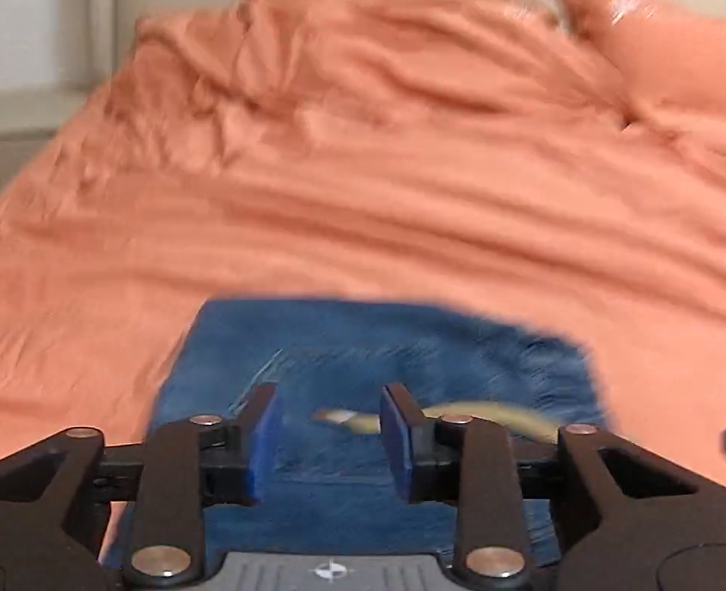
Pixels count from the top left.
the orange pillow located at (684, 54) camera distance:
43 in.
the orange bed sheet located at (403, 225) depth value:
24 in.
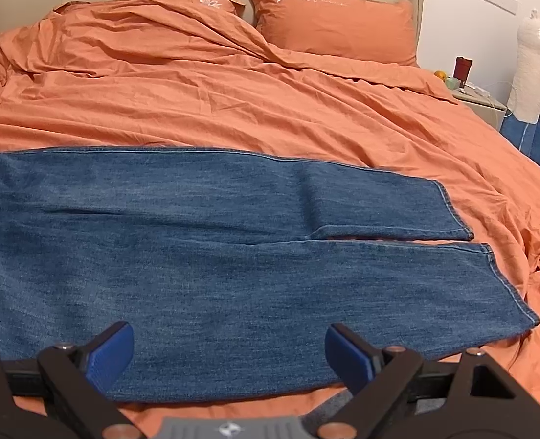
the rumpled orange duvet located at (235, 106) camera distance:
29 in.
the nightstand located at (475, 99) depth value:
56 in.
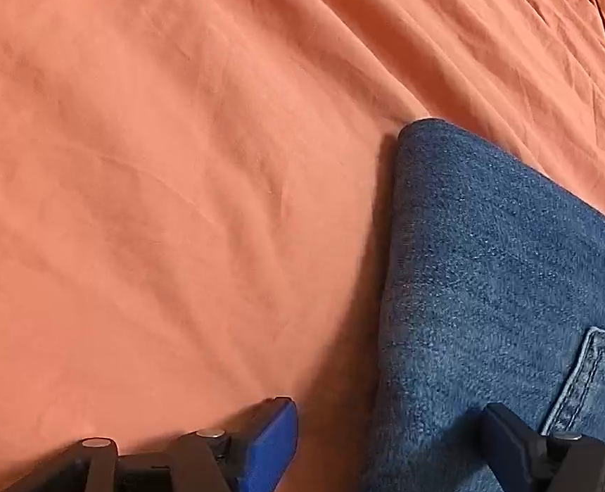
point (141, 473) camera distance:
3 in.
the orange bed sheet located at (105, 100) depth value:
6 in.
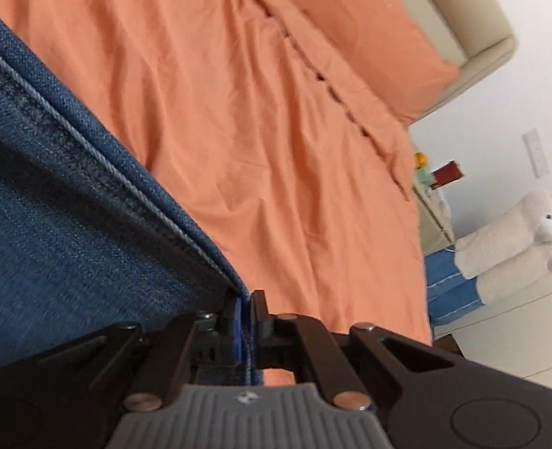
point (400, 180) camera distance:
31 in.
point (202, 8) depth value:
18 in.
